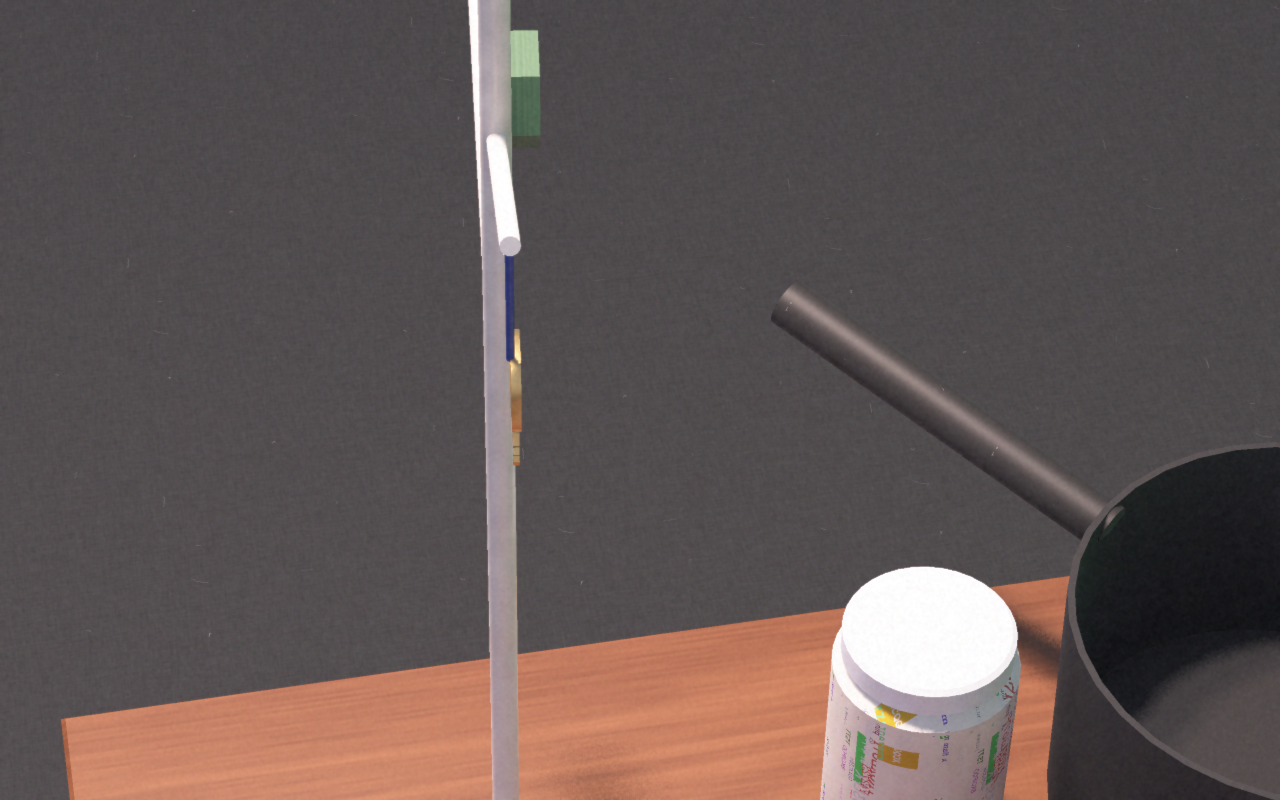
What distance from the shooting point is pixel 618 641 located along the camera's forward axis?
5.024 feet

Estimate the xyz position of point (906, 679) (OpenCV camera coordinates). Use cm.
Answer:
(10.4, 10.9, 134.6)

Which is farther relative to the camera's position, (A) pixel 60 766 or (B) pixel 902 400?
(A) pixel 60 766

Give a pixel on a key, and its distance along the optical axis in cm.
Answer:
[516, 399], 103.8 cm

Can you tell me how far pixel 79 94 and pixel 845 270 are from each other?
0.675m

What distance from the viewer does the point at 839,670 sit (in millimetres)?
1373

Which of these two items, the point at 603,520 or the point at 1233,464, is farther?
the point at 603,520

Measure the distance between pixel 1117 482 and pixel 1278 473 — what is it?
3.771 ft

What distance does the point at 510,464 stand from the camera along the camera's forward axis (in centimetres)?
120.6

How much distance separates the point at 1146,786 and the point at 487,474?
12.58 inches

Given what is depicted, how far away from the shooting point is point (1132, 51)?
9.840 feet

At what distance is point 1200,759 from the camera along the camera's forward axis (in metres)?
1.482

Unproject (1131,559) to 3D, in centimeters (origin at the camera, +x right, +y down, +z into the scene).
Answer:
(21.0, 6.8, 147.5)

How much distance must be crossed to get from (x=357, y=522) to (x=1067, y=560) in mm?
528

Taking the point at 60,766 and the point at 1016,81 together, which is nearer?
the point at 60,766

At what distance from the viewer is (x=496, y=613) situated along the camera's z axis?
1.258 meters

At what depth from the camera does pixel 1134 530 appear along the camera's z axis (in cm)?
146.3

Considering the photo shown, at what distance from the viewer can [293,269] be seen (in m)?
2.777
